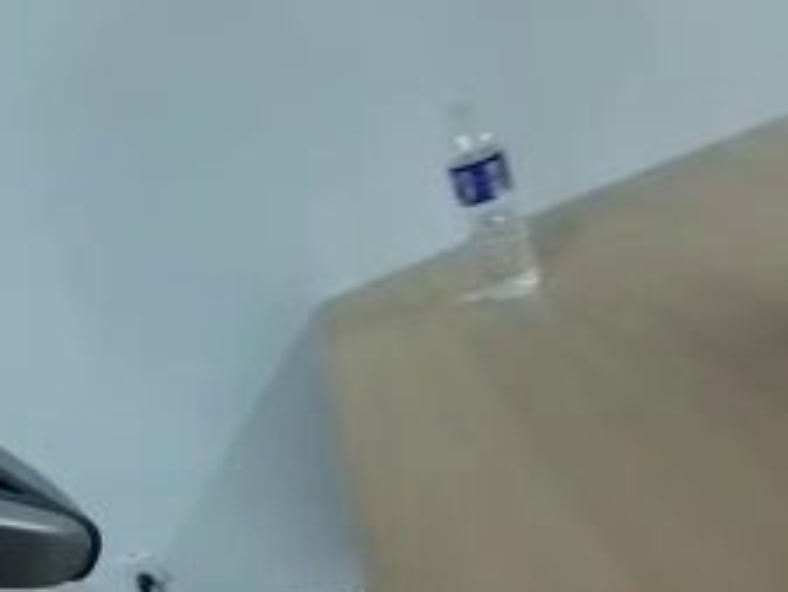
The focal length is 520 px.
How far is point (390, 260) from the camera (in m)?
0.792
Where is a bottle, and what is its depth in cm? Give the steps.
Pixel: (509, 274)
Edge pixels: (474, 113), (507, 296)
Apparent span = √((507 − 474)² + (296 − 113)²) = 186 px
True span ≈ 20.0 cm
Depth = focal length × true span ÷ apparent span = 520 × 20.0 ÷ 186 = 55.9 cm
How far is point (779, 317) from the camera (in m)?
0.360
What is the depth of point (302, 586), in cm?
104.2
